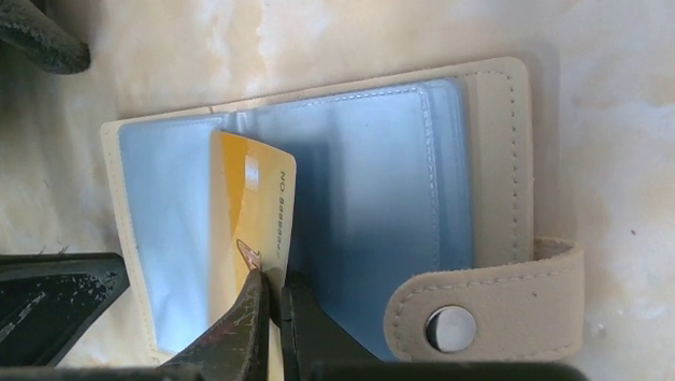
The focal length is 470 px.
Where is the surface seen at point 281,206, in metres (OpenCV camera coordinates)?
(-0.017, 0.005, 0.134)

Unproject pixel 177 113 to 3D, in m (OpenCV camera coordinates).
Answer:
(-0.060, -0.029, 0.171)

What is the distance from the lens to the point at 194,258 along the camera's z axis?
0.177 meters

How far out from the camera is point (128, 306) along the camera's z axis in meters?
0.214

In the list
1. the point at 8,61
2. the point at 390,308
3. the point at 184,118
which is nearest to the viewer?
the point at 390,308

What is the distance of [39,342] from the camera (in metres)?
0.173

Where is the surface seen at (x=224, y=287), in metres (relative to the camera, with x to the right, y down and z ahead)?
(-0.043, 0.036, 0.170)

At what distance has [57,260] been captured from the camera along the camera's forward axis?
0.180 meters

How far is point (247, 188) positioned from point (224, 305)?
5.2 cm

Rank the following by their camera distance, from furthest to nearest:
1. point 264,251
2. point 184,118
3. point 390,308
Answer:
point 184,118, point 264,251, point 390,308

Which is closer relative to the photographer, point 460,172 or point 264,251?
point 460,172

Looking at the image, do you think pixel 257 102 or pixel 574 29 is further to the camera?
pixel 257 102

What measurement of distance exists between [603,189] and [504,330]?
0.122ft

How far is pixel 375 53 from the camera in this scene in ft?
0.420

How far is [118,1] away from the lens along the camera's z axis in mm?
181

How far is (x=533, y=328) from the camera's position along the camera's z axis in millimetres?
105

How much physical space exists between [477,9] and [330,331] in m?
0.081

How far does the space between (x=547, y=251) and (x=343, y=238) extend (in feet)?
0.178

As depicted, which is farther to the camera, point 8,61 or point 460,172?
point 8,61

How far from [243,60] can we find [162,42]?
41 millimetres

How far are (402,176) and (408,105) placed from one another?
0.018 meters

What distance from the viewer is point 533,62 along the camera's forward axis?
0.109 metres

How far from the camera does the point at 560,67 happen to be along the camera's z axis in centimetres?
10.6
